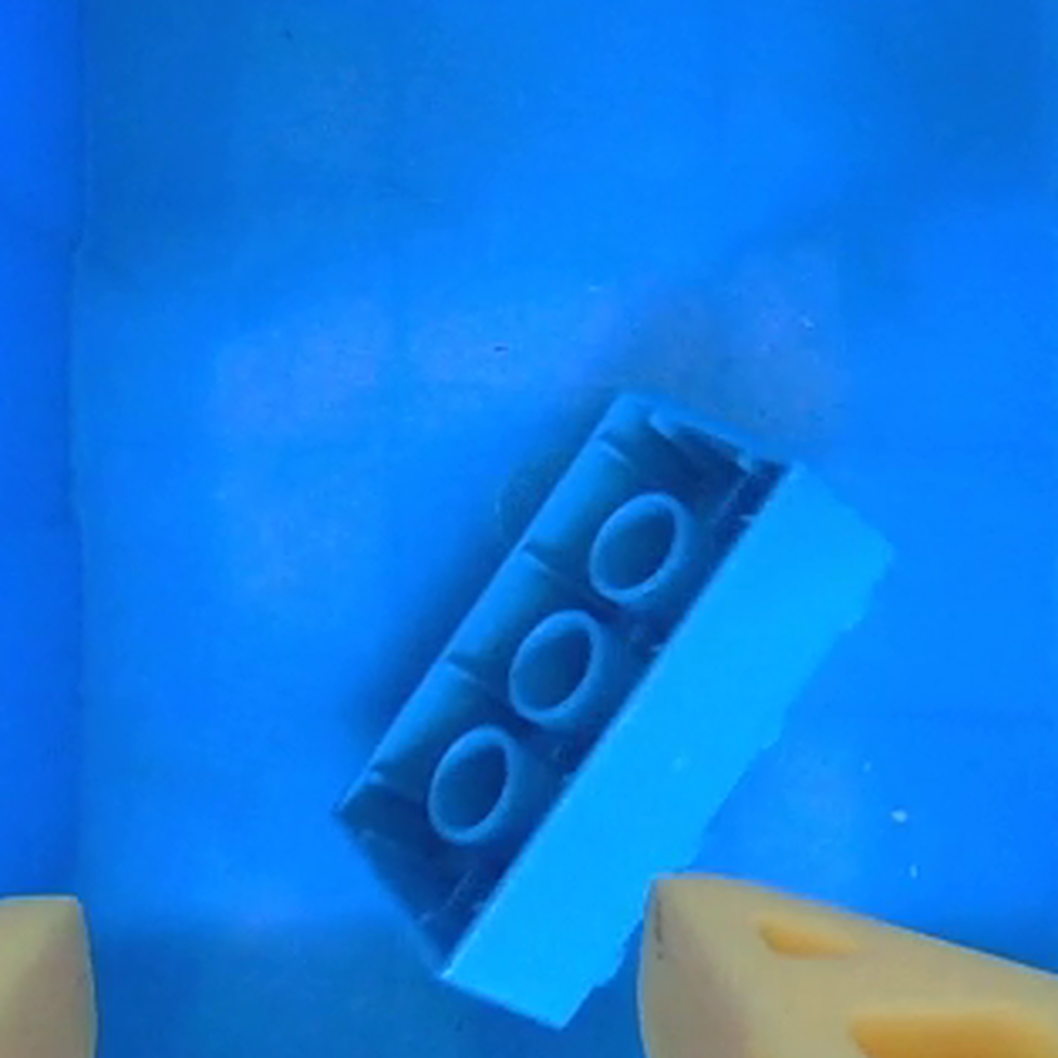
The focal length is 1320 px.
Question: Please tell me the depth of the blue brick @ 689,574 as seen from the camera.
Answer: 13.7 centimetres.

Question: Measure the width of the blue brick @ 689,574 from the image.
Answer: 3.6 centimetres.

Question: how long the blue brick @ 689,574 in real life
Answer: 6.3 centimetres.

